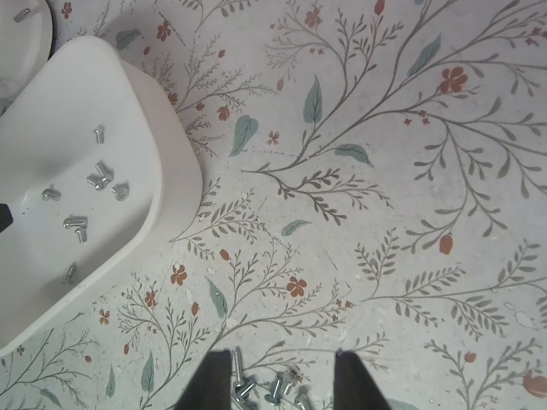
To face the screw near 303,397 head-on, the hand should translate 0.015 m to the right and 0.146 m down.
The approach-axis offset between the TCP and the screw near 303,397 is 0.088 m.
